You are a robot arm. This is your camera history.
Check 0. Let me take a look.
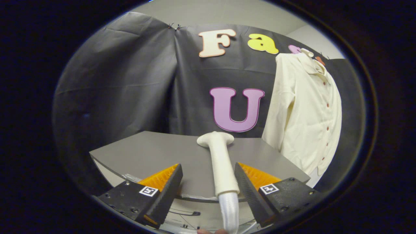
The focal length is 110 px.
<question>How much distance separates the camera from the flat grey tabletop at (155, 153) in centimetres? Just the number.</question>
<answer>23.9</answer>
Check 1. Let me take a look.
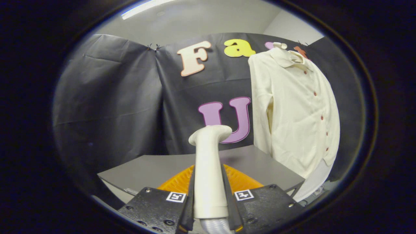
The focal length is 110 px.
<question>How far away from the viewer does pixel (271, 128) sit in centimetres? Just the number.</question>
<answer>24.4</answer>
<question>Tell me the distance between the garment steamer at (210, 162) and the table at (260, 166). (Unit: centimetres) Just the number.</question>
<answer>15.4</answer>
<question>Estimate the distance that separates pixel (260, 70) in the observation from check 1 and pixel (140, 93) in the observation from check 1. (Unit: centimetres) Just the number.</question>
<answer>59.5</answer>
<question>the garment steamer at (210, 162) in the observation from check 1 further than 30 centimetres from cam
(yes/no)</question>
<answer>No.</answer>
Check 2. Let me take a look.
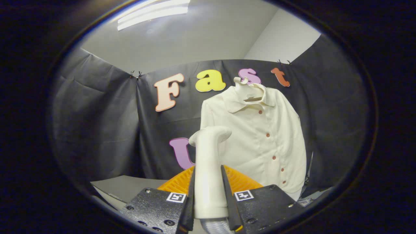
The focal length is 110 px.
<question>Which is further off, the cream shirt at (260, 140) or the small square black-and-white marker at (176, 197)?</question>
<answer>cream shirt</answer>
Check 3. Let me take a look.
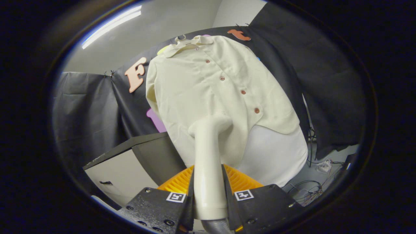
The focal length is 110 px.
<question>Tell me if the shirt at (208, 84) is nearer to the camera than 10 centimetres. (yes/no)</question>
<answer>No.</answer>
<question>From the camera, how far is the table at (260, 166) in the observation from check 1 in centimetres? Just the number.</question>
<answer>20.7</answer>
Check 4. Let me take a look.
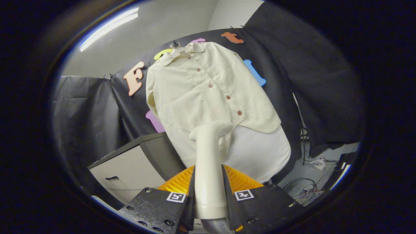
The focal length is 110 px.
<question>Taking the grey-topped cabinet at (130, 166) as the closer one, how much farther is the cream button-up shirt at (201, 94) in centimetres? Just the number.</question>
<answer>16.0</answer>
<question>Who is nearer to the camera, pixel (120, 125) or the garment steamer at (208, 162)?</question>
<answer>garment steamer at (208, 162)</answer>
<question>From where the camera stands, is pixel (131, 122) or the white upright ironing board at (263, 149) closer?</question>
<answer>white upright ironing board at (263, 149)</answer>
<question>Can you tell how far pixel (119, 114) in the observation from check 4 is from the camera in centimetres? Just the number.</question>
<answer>63.0</answer>
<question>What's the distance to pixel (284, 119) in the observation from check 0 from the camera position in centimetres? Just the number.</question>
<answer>23.1</answer>
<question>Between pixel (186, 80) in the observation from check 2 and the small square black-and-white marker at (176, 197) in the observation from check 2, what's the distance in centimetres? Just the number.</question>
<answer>87.7</answer>
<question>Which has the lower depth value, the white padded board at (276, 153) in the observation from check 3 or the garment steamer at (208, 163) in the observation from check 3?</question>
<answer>garment steamer</answer>
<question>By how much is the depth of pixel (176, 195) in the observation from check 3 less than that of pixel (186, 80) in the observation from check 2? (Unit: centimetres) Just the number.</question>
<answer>72.9</answer>
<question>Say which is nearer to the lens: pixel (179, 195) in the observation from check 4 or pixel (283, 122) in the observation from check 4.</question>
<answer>pixel (179, 195) in the observation from check 4</answer>
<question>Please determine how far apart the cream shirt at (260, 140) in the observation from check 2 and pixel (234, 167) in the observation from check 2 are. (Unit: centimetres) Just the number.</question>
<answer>13.4</answer>
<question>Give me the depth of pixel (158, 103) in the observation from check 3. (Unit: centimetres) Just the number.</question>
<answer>30.2</answer>
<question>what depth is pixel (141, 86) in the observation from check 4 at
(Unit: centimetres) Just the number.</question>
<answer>70.1</answer>
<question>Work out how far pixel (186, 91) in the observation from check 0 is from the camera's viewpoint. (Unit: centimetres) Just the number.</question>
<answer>58.6</answer>
